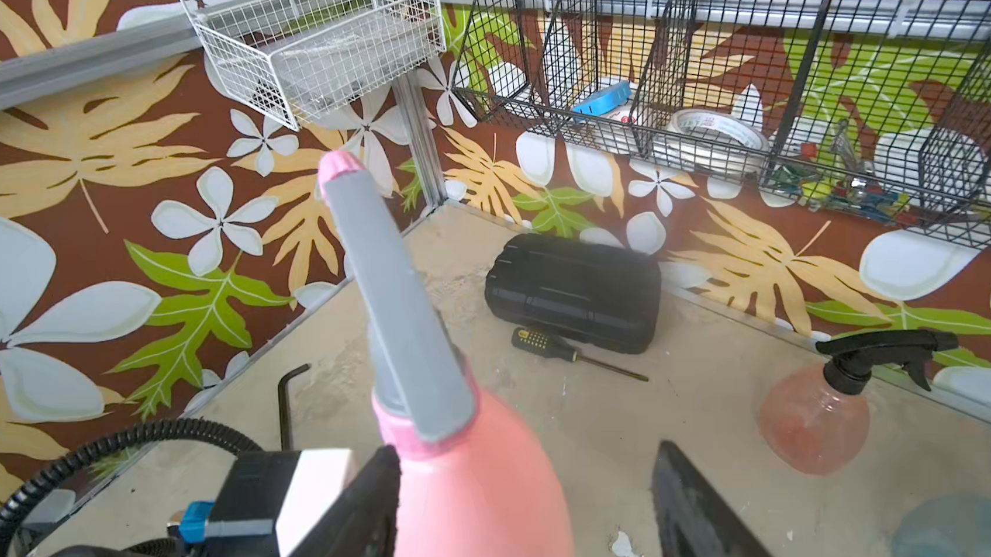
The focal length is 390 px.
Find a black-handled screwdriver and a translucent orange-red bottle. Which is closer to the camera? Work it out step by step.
Black-handled screwdriver: at (535, 341), depth ≈ 55.4 cm
Translucent orange-red bottle: at (812, 417), depth ≈ 39.1 cm
Depths: 39.1 < 55.4
Closer to the camera: translucent orange-red bottle
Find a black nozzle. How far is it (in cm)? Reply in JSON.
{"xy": [906, 348], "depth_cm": 32.7}
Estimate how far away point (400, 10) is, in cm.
60.7
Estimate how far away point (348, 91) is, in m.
0.49
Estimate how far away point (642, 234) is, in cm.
64.2
